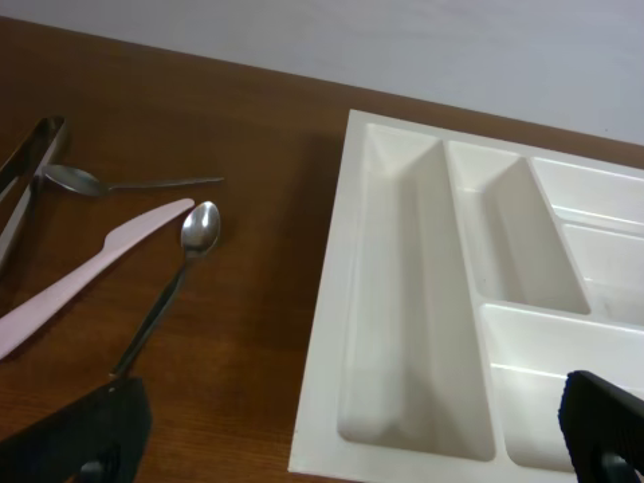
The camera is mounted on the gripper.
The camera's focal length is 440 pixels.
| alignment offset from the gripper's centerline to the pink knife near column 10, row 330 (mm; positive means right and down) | (-189, 74) |
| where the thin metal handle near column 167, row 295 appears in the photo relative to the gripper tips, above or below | above |
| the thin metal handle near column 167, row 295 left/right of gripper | left |
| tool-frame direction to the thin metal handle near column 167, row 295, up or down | down |
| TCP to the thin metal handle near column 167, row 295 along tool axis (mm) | 164 |
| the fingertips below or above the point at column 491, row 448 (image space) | above |
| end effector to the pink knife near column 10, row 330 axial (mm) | 118 |
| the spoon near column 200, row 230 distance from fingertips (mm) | 243 |
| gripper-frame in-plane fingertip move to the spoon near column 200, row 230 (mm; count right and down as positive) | (-111, 55) |
